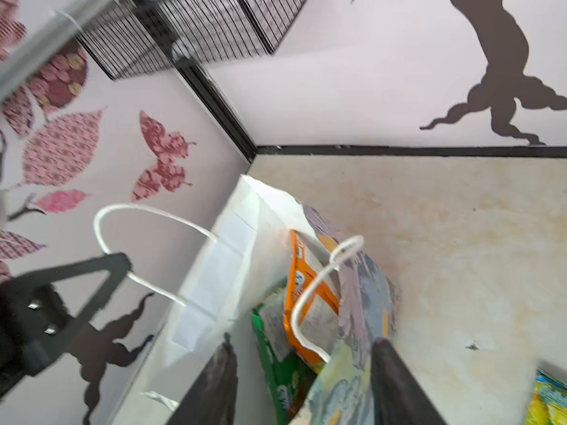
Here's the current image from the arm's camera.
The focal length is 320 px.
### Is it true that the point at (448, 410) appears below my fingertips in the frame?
Yes.

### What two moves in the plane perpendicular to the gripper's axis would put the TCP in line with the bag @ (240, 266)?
Move the gripper 6.2 cm left and 14.4 cm down.

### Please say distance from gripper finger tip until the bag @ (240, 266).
Roughly 25.4 cm.

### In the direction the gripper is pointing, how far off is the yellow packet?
That'd be 23.0 cm.

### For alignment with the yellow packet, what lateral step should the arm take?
My estimate is 0.5 cm right.

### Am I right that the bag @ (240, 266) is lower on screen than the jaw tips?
No.

